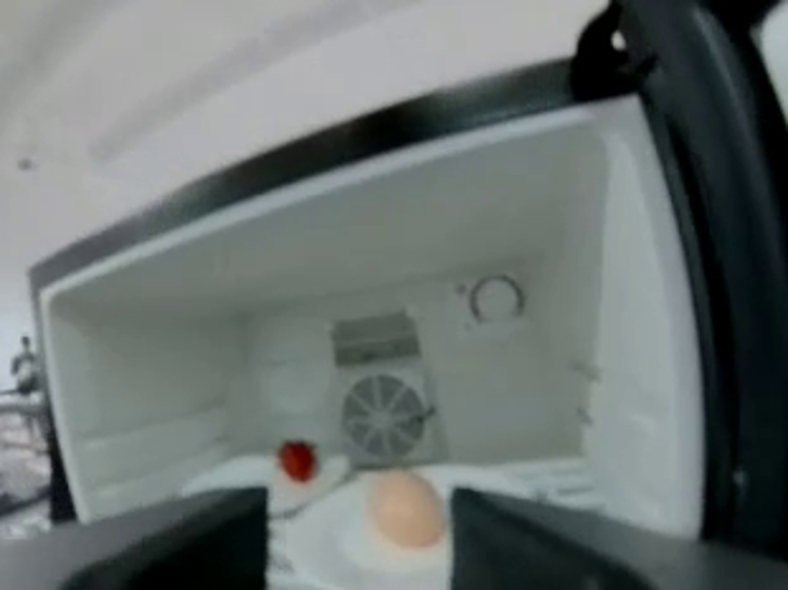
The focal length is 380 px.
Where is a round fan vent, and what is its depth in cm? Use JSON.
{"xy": [386, 419], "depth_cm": 34.2}
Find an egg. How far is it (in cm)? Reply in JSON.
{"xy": [404, 502], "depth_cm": 20.1}
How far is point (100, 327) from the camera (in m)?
0.273
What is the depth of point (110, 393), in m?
0.272
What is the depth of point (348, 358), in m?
0.366
